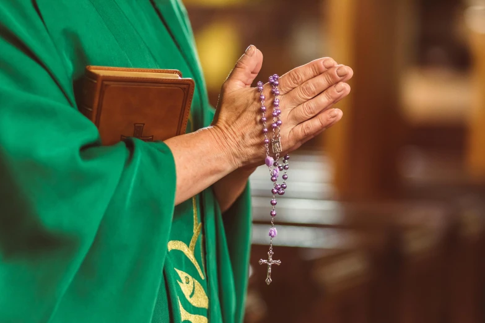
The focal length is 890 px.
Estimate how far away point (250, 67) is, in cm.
108.9
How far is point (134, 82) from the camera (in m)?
1.026
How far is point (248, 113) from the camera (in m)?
1.070
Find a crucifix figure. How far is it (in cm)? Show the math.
Position in the image: (269, 265)
Endpoints: (268, 284), (270, 250)
Size in pixels = sqrt((270 - 268)^2 + (284 - 250)^2) = 34 px
Actual size: about 4.4 cm
Depth = focal length * actual size / size in pixels = 890 * 4.4 / 34 = 115.2 cm
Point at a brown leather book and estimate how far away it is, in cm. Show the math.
Position in the image: (136, 102)
Endpoints: (83, 98), (189, 106)
Size in pixels = sqrt((189 - 83)^2 + (106 - 98)^2) = 106 px
Actual size: about 12.5 cm
Depth = focal length * actual size / size in pixels = 890 * 12.5 / 106 = 105.0 cm
